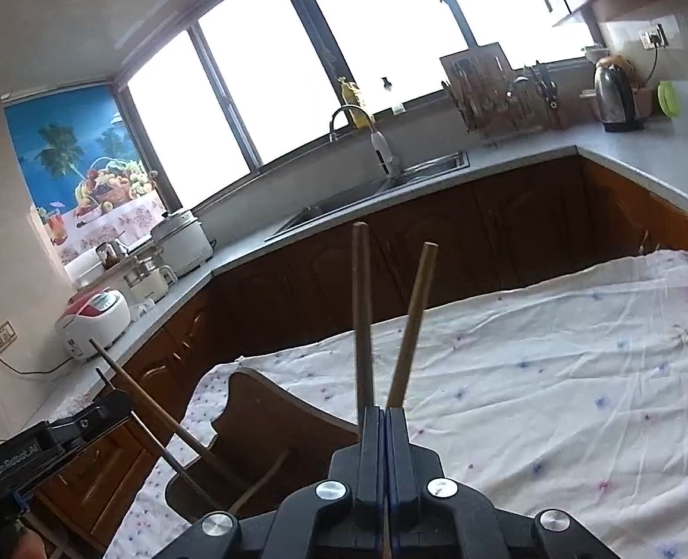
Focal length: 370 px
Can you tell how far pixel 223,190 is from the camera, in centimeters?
Approximately 200.1 cm
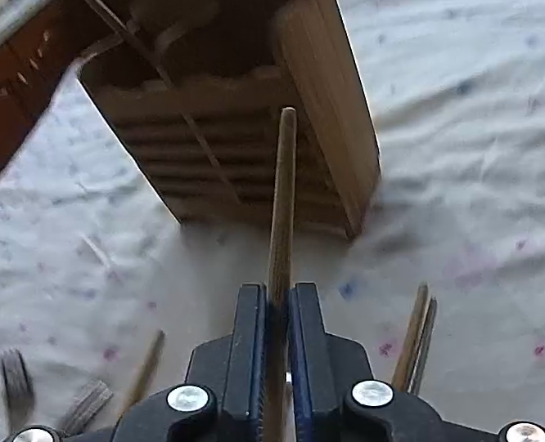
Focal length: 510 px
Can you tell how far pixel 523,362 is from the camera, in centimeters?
Approximately 20.2 cm
